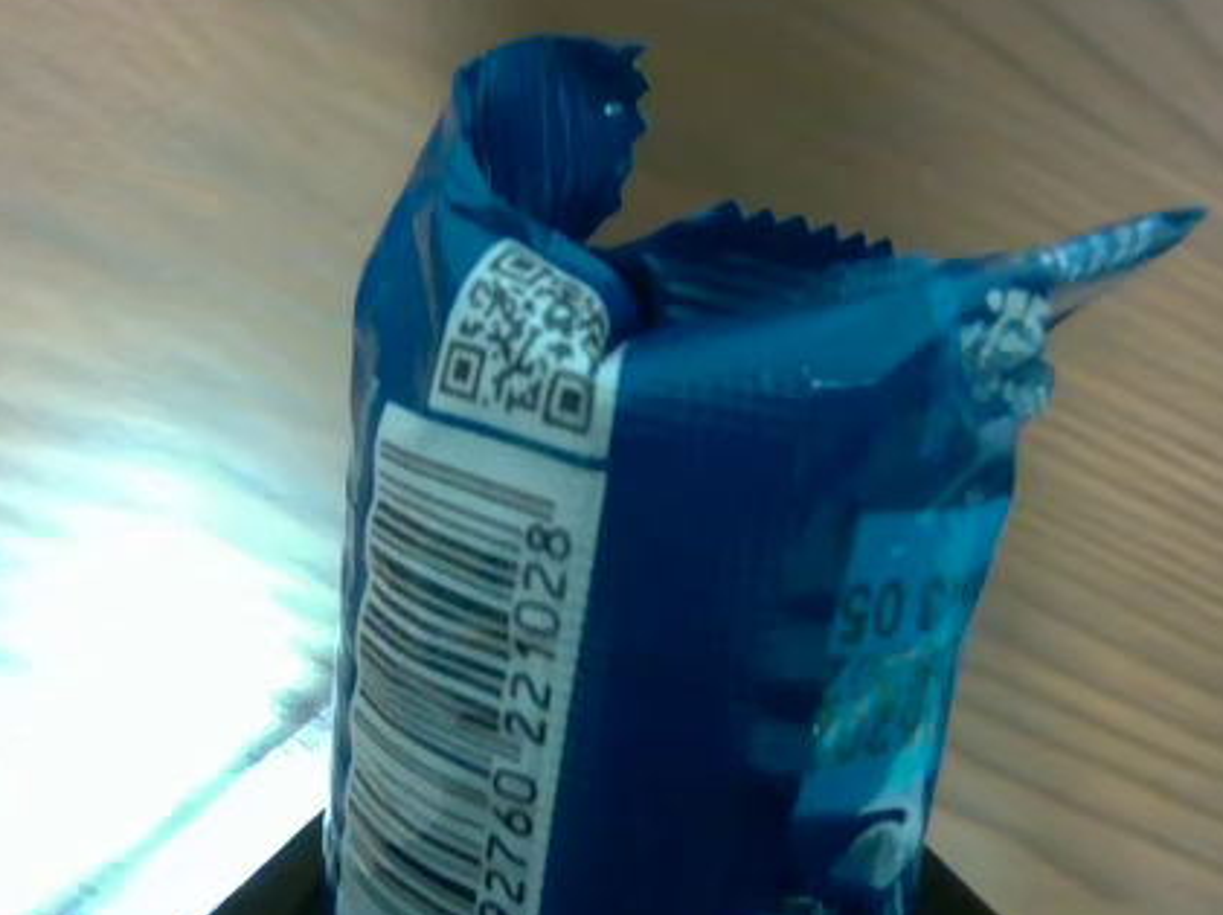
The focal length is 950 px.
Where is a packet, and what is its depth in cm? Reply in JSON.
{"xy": [689, 419], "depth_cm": 5.4}
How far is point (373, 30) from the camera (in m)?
0.18
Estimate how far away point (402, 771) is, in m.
0.06
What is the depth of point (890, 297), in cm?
5.6
